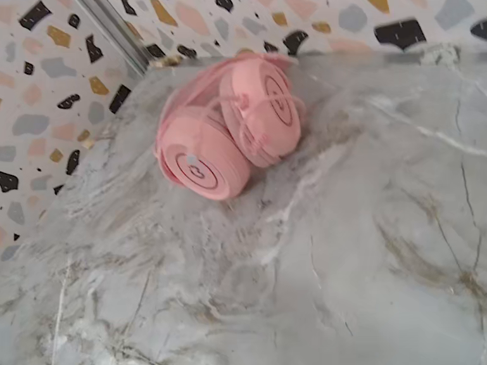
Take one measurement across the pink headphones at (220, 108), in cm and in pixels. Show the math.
True span ≈ 12.5 cm
Opposite edges: (195, 77), (267, 166)
Span in the image = √((267 − 195)² + (166 − 77)²) = 114 px
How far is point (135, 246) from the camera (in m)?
0.531
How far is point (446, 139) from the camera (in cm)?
37.4
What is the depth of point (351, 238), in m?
0.372
